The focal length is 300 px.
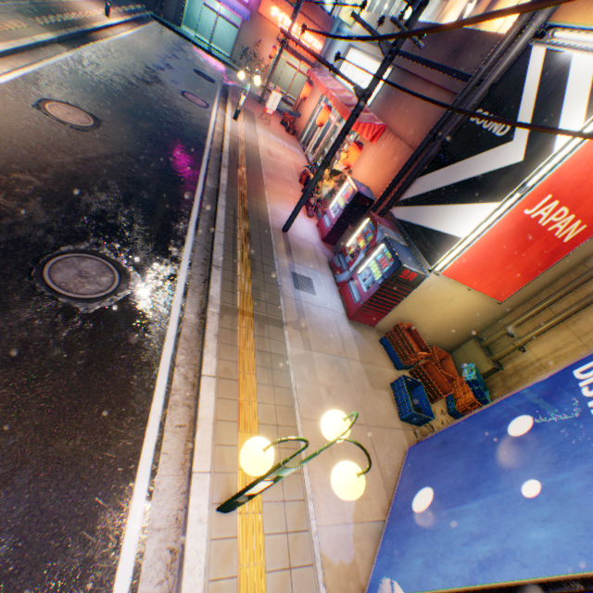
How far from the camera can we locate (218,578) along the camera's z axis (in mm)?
3201

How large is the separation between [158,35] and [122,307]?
23718mm

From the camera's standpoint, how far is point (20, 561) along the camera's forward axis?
9.04 feet

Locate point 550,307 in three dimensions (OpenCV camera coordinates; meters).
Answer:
(6.69, 0.28, 7.80)

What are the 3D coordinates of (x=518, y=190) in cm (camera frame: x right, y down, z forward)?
(420, -201, 561)

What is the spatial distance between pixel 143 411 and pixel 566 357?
365 inches

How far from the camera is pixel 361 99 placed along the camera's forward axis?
23.4 ft

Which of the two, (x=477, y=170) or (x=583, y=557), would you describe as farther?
(x=477, y=170)

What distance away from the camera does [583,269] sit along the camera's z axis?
7430 millimetres

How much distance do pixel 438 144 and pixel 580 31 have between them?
9.29ft

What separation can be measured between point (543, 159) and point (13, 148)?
10406 millimetres

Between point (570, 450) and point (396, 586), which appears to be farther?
point (396, 586)

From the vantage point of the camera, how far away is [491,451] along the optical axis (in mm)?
3881

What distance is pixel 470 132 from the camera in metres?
6.91

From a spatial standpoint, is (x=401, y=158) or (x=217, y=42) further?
(x=217, y=42)

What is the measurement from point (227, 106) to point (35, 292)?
15.4 meters

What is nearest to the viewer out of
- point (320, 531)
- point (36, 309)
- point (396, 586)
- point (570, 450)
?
point (570, 450)

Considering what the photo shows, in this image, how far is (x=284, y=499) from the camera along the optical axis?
161 inches

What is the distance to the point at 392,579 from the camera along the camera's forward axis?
11.6 feet

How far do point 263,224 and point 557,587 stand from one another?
865 centimetres

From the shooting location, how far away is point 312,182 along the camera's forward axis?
27.6ft

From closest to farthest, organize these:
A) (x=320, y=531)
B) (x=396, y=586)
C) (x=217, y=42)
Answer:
(x=396, y=586)
(x=320, y=531)
(x=217, y=42)

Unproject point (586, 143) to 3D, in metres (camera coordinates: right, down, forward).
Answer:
(5.00, -2.65, 5.12)
